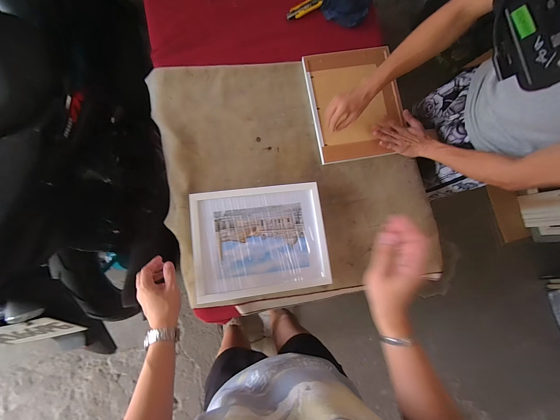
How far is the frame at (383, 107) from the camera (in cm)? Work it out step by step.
Endpoints: (345, 51), (364, 158)
Physical span ≈ 31.6 cm
Apparent span = √((364 - 345)² + (158 - 51)²) = 109 px
Focal length ≈ 240 px
Depth = focal length × physical span / apparent span = 240 × 31.6 / 109 = 69.6 cm
